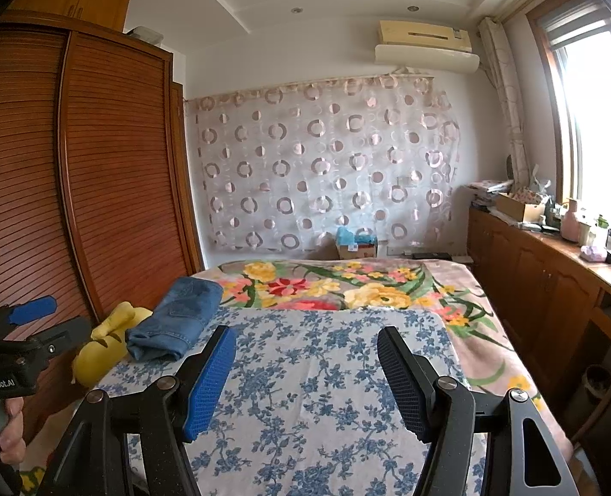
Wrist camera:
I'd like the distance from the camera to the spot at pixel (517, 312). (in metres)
Somewhere near 1.33 m.
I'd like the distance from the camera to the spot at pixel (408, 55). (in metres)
Somewhere near 1.57 m.
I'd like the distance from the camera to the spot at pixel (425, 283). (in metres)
Somewhere near 1.14 m.
